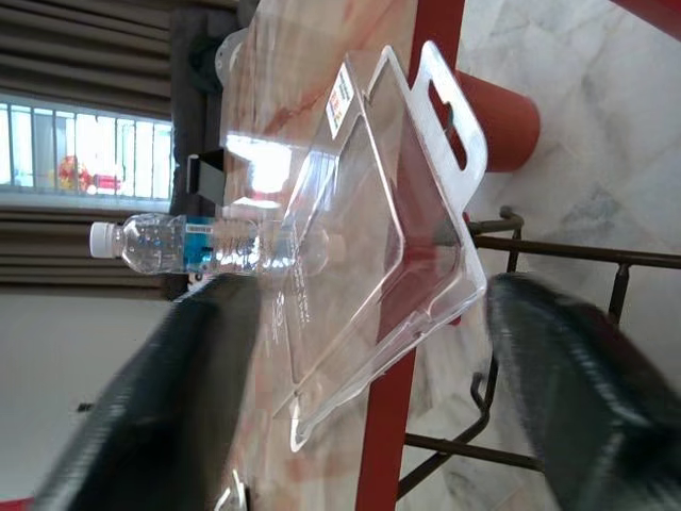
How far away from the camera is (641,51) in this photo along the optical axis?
78.6cm

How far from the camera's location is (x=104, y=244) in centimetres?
34.9

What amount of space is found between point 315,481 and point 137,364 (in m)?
0.18

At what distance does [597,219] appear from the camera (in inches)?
33.58

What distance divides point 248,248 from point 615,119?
80.4 centimetres

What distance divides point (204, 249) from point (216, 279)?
29.1 cm

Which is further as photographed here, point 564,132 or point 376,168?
point 564,132

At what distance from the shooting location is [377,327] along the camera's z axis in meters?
0.16

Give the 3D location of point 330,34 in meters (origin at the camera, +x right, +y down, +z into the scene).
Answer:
(-0.008, -0.119, 0.227)

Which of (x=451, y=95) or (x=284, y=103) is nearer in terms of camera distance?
(x=451, y=95)

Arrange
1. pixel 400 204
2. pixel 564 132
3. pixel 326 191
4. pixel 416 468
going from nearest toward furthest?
pixel 400 204, pixel 326 191, pixel 416 468, pixel 564 132

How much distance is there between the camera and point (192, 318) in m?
0.07

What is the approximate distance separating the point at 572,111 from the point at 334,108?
0.89 m

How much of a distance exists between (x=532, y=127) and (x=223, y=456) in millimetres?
1069

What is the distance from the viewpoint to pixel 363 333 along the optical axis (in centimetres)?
17.0

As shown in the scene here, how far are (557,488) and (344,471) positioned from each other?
0.433 ft

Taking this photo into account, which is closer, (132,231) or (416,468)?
(132,231)

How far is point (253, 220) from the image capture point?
1.369ft

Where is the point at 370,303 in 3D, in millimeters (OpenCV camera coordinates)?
(10, 19, 165)

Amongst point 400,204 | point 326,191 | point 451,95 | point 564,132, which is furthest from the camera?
point 564,132

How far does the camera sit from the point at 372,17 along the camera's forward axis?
178mm

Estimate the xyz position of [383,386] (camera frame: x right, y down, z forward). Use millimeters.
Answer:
(16, 54, 173)

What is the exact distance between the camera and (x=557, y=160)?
0.94 meters
